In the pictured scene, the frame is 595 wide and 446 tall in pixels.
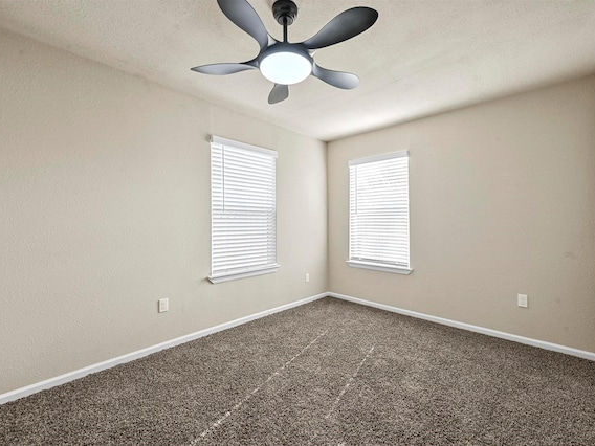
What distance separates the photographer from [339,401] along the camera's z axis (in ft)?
6.69

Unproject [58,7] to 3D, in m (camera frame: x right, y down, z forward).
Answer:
(-1.42, -1.28, 1.89)

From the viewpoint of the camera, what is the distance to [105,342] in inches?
102

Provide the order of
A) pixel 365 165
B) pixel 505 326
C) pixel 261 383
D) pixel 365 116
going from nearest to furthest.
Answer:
1. pixel 261 383
2. pixel 505 326
3. pixel 365 116
4. pixel 365 165

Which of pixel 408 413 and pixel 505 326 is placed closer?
pixel 408 413

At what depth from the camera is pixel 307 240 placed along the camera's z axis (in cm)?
446

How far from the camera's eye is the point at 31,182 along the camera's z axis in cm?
224

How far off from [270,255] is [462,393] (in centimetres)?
251

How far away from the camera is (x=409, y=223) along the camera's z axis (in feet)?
12.6

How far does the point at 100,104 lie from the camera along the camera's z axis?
254cm

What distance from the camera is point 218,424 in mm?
1844

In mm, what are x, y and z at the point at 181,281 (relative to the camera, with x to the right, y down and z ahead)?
(-1136, 573, 3093)

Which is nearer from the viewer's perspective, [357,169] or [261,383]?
[261,383]

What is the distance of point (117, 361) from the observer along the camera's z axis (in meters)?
2.63

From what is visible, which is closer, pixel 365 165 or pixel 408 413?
pixel 408 413

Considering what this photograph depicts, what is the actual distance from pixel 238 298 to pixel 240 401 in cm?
158

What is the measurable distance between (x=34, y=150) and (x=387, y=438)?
2.95 m

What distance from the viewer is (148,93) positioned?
112 inches

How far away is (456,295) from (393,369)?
4.68 ft

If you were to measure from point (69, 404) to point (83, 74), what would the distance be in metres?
2.37

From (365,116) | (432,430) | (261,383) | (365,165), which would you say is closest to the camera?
(432,430)

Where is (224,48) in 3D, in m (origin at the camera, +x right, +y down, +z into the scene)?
(-0.52, -1.27, 2.26)

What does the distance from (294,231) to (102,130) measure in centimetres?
247
